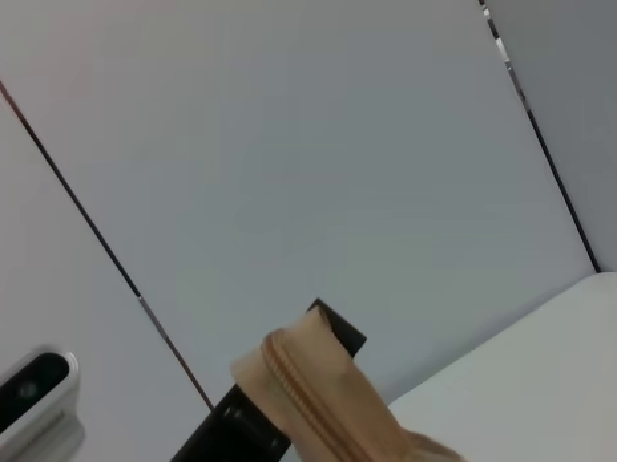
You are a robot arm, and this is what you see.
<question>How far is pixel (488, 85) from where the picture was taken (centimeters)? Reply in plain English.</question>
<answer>The camera is separated from pixel (488, 85) by 74.8 cm.</answer>
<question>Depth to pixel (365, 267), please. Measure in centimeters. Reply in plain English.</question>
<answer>The distance from the camera to pixel (365, 267) comes out to 76.1 cm.</answer>
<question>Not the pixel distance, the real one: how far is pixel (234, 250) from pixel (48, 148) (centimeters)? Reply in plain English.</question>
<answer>The distance of pixel (234, 250) from pixel (48, 148) is about 17.7 cm.</answer>
